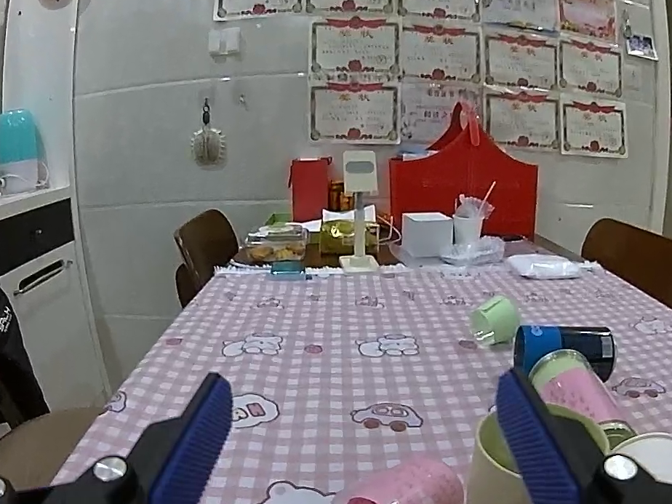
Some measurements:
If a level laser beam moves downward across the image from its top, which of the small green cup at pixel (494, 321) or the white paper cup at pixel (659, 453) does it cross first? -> The small green cup
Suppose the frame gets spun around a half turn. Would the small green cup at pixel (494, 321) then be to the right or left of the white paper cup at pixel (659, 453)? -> Right
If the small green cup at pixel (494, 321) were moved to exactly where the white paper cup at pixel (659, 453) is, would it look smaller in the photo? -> No
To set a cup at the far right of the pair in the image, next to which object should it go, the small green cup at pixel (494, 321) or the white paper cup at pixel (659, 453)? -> The white paper cup
